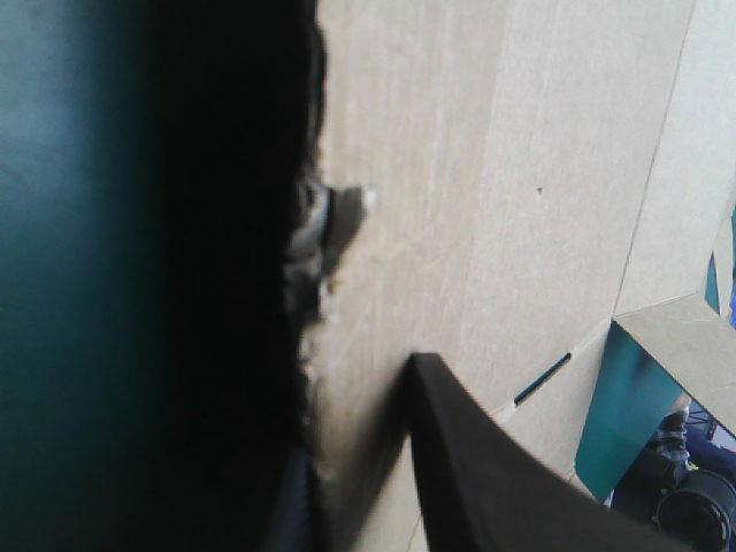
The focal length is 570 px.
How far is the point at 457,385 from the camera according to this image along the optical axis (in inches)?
3.95

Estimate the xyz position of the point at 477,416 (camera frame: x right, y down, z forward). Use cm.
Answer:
(1.8, 2.6, 8.9)

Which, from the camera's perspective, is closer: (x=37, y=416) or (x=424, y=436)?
(x=37, y=416)

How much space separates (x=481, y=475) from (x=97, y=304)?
2.06 inches

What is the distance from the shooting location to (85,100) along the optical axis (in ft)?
0.198

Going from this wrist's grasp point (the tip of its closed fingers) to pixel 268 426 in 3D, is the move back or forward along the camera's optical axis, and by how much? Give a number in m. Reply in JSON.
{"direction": "back", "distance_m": 0.032}

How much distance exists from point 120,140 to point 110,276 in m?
0.016

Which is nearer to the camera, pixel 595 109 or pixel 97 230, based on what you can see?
pixel 97 230

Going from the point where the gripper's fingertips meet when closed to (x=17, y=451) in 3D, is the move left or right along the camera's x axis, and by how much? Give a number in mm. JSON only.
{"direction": "left", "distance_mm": 43}

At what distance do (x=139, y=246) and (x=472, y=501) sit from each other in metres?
0.050

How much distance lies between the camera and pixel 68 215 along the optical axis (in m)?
0.062

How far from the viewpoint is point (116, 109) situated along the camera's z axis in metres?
0.064

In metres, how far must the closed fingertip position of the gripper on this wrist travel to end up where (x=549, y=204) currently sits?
0.095

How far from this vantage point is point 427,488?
0.322 ft

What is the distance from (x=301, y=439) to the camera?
84mm

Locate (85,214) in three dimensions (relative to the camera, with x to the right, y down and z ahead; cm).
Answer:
(-3.1, -0.4, 6.4)

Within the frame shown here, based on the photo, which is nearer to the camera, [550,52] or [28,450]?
[28,450]

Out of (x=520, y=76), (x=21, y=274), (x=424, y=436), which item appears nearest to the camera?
(x=21, y=274)

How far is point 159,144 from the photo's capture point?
6.8 cm

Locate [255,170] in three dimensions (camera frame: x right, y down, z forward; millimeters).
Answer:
(-15, -11, 78)

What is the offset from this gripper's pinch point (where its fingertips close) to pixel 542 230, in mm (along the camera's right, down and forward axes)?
(56, -37, 64)

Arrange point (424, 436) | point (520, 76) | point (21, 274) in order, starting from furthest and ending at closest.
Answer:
point (520, 76) → point (424, 436) → point (21, 274)

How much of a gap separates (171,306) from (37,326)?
0.017m

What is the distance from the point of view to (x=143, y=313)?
0.074 m

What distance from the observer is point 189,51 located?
0.068 metres

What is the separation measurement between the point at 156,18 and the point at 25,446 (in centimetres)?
5.3
